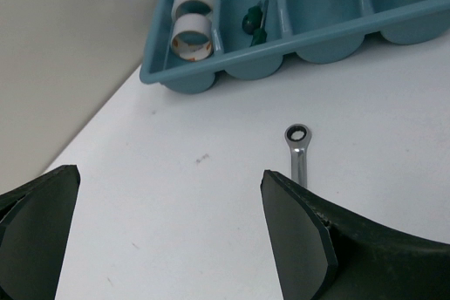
How far ahead of your fingertips is the wrench, counting only the way the gripper faces?
9.8 inches

Which way should I jog the tool to line it up with the wrench, left or right?
right

